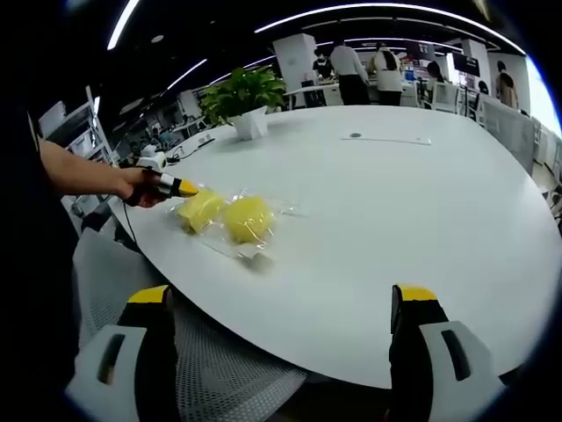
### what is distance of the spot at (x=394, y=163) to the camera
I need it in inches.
14.2

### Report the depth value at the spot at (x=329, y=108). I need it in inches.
37.3

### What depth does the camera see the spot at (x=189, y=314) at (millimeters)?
216

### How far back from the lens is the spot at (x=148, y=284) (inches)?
11.0

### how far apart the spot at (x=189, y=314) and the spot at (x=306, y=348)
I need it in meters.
0.176

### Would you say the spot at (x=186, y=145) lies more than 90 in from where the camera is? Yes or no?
No.

